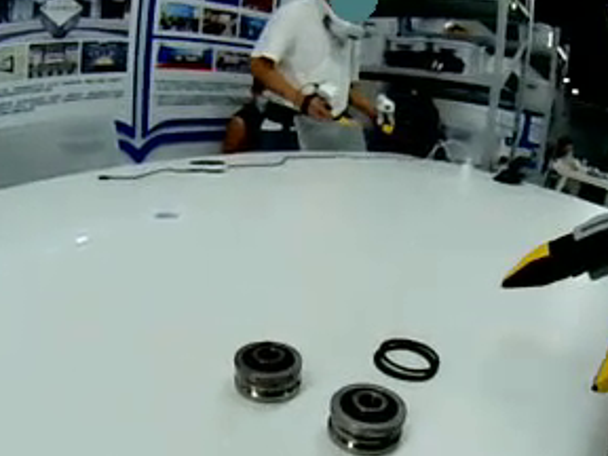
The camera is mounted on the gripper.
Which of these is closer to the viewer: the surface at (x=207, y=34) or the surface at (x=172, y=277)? Closer: the surface at (x=172, y=277)
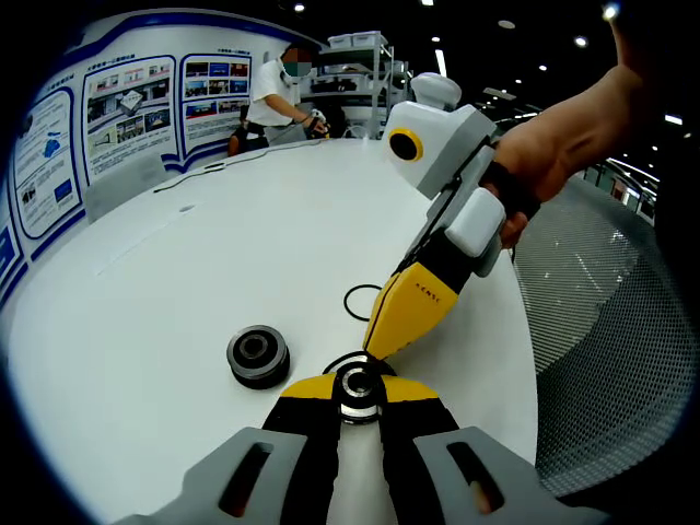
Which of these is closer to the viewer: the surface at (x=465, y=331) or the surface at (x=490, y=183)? Closer: the surface at (x=490, y=183)
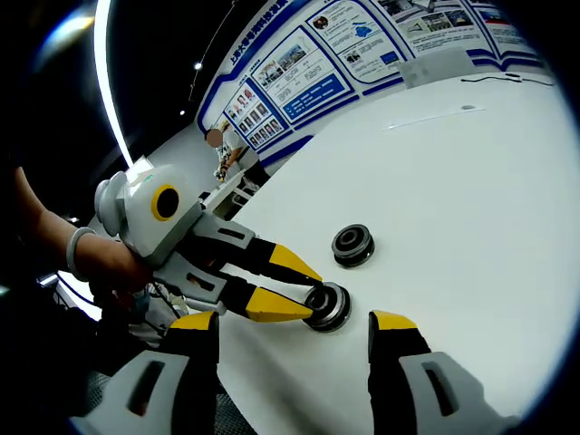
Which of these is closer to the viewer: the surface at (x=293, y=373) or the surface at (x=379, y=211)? Closer: the surface at (x=293, y=373)
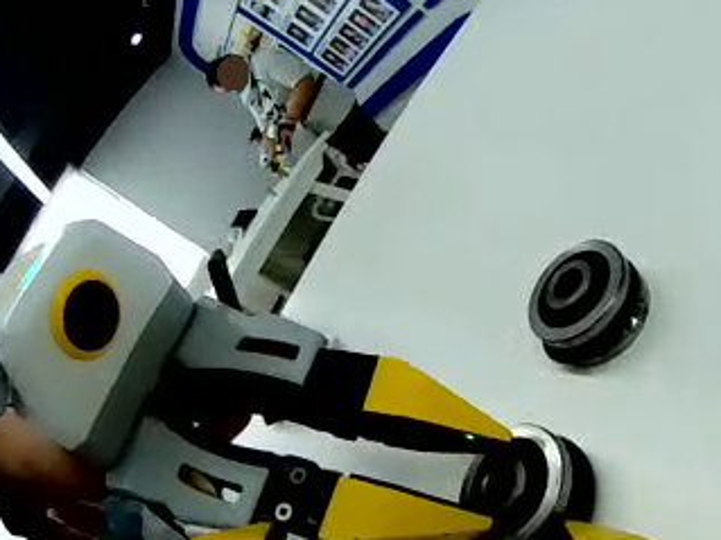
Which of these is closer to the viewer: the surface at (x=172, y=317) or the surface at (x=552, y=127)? Closer: the surface at (x=172, y=317)
